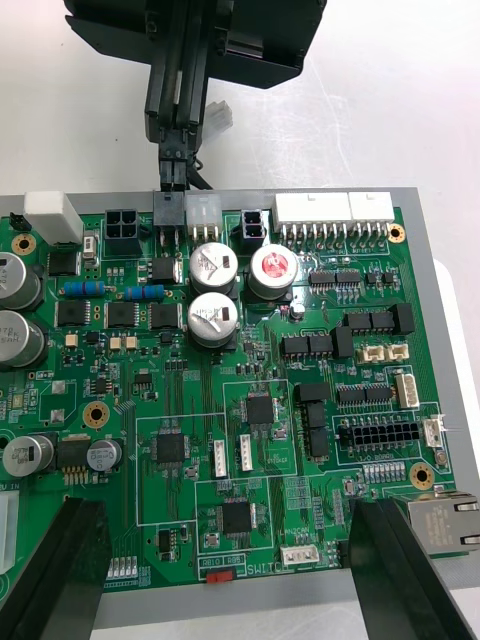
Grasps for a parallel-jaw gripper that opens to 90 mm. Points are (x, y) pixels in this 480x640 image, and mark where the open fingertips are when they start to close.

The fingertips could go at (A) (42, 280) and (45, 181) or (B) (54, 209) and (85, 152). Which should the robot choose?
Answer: A

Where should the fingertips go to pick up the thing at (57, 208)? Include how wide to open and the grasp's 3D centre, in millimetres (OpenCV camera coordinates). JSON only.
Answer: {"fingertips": [[42, 259], [78, 198]], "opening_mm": 29, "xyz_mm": [-68, -36, 153]}

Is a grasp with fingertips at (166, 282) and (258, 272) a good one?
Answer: No

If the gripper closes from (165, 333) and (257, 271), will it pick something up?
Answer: No

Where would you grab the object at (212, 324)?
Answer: [[212, 228], [214, 382]]

